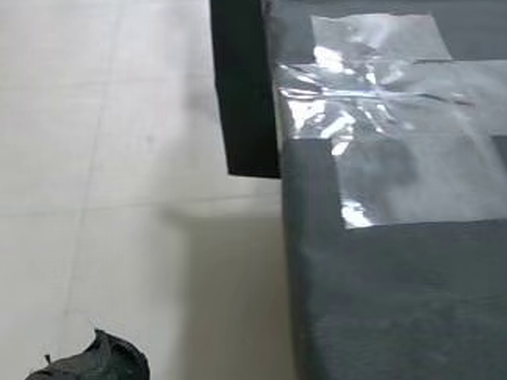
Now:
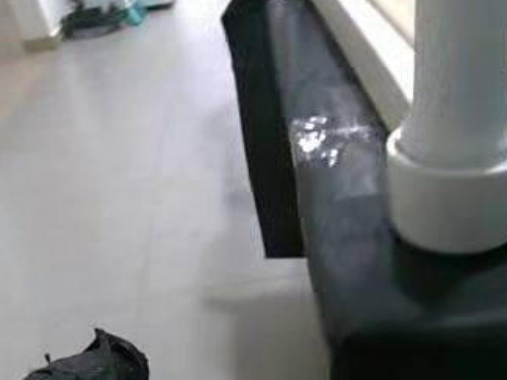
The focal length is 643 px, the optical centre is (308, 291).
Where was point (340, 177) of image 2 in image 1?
moved
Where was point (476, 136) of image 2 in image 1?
moved
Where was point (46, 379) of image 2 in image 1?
on the gripper
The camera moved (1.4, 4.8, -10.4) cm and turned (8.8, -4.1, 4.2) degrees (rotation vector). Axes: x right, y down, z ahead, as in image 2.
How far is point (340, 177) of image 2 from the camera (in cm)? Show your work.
Match in image 1: it moved, so can't triangulate
Depth by eye ~ 29.4 cm
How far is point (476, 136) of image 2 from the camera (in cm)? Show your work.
Match in image 1: it moved, so can't triangulate
Depth by eye ~ 22.2 cm
